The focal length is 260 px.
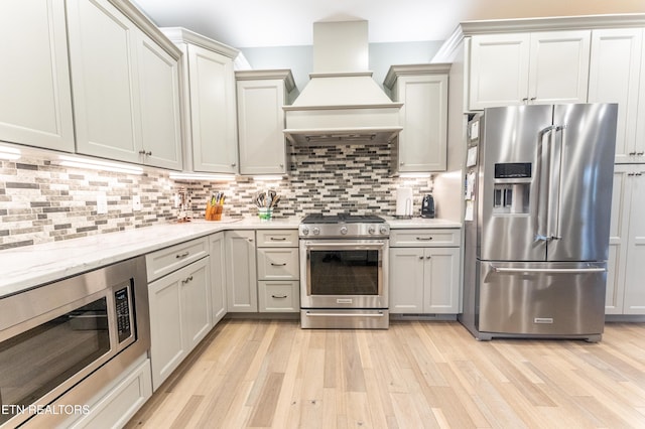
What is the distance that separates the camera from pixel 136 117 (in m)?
1.76

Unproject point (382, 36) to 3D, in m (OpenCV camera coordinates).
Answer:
(0.63, -1.88, 2.78)

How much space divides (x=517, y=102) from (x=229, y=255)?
277 cm

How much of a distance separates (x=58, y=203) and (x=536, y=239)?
317 centimetres

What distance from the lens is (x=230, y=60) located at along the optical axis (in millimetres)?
2525

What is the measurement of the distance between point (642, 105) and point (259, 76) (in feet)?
10.8

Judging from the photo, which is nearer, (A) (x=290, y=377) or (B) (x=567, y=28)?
(A) (x=290, y=377)

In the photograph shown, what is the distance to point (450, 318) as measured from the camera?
8.05 ft

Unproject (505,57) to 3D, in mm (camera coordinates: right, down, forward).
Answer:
(1491, -1277, 2146)

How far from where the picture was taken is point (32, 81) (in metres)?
1.15

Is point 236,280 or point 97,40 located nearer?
point 97,40

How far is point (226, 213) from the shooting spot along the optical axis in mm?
3014

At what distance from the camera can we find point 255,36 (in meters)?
2.73

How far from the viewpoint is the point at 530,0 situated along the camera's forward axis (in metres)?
2.27

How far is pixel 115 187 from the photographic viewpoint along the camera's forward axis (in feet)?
6.41

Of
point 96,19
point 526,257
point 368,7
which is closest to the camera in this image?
point 96,19

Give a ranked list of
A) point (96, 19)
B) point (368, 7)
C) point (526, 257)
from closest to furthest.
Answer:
1. point (96, 19)
2. point (526, 257)
3. point (368, 7)

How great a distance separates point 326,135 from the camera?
2.76m

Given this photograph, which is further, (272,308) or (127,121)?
(272,308)

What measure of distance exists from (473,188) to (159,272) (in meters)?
2.28

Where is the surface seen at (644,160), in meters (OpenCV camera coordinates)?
(2.63, -0.44, 2.15)

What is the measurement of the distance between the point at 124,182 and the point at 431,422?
101 inches

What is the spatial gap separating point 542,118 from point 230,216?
2956 millimetres
